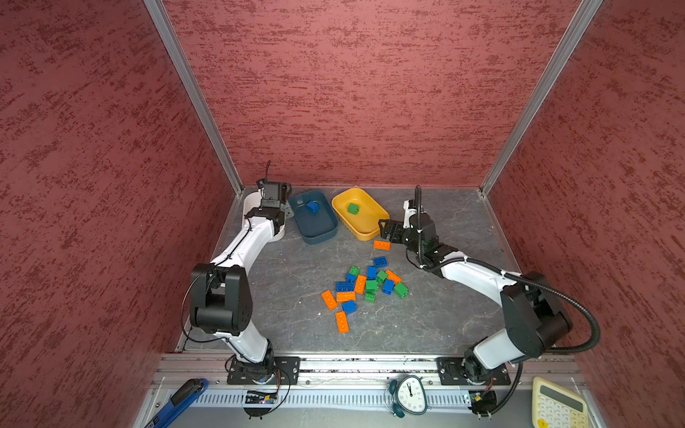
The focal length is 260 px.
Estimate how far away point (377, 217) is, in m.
1.101
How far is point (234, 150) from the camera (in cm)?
112.0
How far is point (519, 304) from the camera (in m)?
0.452
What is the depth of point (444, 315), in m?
0.868
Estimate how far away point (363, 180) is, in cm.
124.1
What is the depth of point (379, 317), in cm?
86.3
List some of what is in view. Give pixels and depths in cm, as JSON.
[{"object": "blue lego", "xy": [378, 261], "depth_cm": 97.5}, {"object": "blue lego brick in teal bin", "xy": [312, 206], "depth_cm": 114.5}, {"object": "green lego", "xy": [400, 289], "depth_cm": 89.9}, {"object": "blue lego", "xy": [371, 272], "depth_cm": 94.8}, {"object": "orange lego", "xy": [397, 280], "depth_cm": 93.4}, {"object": "orange lego middle flat", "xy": [341, 296], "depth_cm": 88.7}]
